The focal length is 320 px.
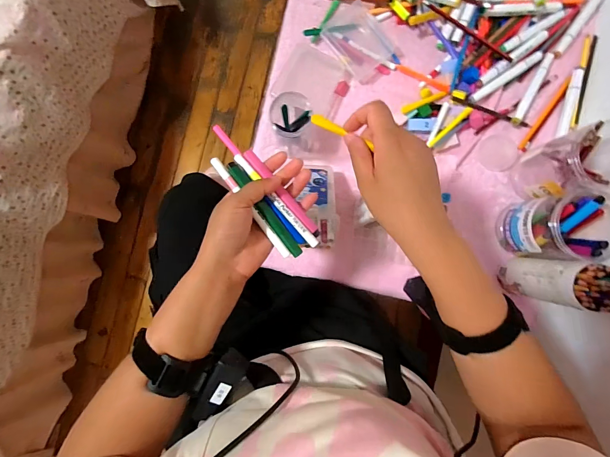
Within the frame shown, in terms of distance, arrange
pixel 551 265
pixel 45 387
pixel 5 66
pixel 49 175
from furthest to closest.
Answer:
1. pixel 45 387
2. pixel 49 175
3. pixel 5 66
4. pixel 551 265

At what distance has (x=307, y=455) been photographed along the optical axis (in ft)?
0.854

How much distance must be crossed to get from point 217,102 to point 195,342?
1.025 meters

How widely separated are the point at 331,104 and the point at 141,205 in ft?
2.752

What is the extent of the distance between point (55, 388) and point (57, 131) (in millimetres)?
743

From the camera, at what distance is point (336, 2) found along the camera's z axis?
0.604 metres

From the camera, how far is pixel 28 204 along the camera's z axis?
0.722 meters

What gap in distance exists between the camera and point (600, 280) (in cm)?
40.5

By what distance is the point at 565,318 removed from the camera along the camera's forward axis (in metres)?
0.506

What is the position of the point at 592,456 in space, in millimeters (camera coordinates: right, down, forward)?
(229, 181, 254)

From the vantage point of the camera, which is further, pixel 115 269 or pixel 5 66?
pixel 115 269

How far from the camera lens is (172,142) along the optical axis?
3.735ft

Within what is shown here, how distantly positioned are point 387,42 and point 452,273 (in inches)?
19.71

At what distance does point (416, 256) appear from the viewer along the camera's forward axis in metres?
0.282

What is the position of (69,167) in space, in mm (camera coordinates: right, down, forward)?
(-590, -152, 804)

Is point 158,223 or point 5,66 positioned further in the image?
point 158,223

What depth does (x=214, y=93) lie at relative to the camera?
1.151m

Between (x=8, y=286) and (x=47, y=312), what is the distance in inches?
6.25

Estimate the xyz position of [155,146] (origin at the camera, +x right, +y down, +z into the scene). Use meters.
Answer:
(-0.526, -0.287, 1.127)

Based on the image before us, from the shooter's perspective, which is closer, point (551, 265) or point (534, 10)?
point (551, 265)

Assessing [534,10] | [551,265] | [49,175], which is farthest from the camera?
[49,175]

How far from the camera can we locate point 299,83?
58.6cm

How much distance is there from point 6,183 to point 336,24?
29.57 inches
